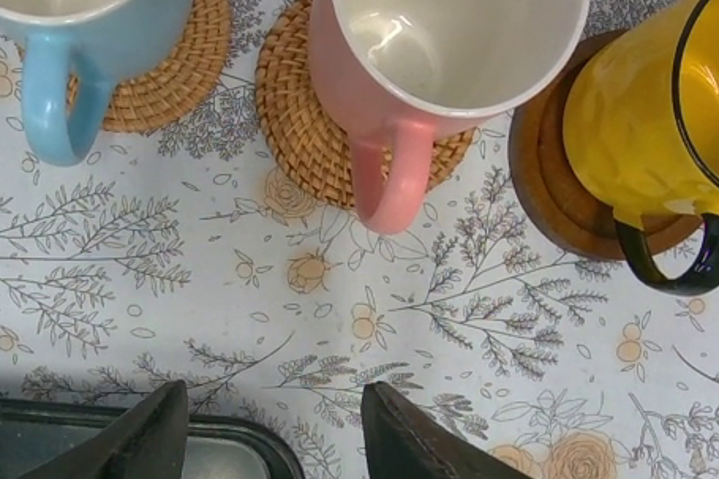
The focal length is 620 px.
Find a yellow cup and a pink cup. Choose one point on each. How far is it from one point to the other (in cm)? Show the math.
Yellow cup: pixel (670, 113), depth ≈ 21.0 cm
Pink cup: pixel (441, 27), depth ≈ 26.5 cm
Offset across the image ≈ 8.5 cm
Depth offset = 26.5 - 21.0 = 5.5 cm
Straight-line distance = sqrt(offset across the image^2 + depth offset^2) = sqrt(8.5^2 + 5.5^2) = 10.1 cm
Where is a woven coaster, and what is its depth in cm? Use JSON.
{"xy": [150, 101], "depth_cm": 27.9}
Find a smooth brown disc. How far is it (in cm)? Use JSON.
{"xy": [568, 215], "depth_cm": 29.4}
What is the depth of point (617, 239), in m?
0.296
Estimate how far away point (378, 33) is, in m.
0.282
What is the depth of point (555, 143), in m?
0.290
